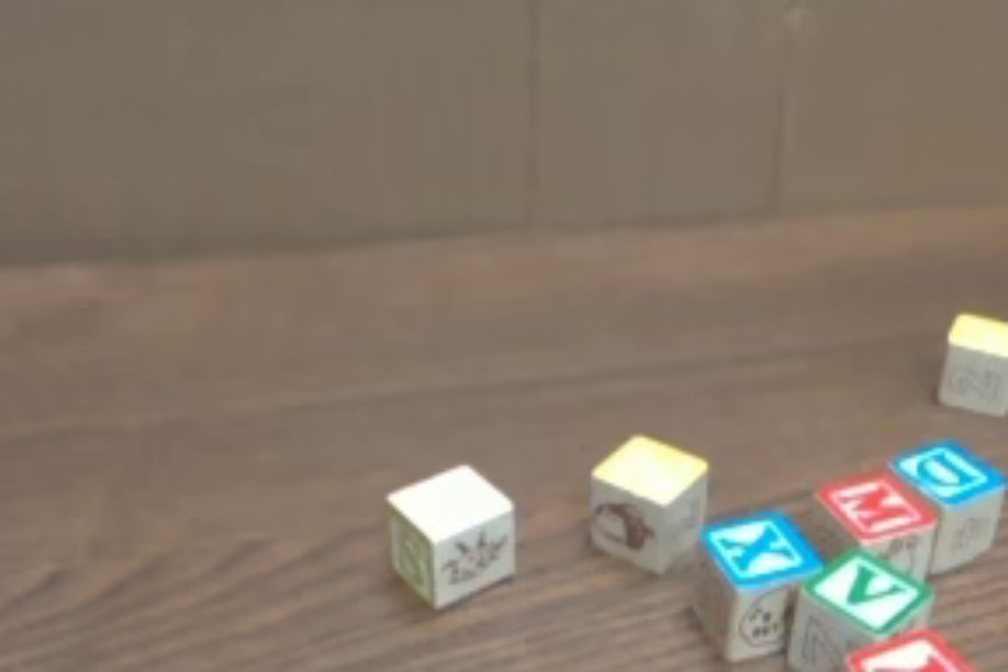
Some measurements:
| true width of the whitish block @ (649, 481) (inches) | 1.5 |
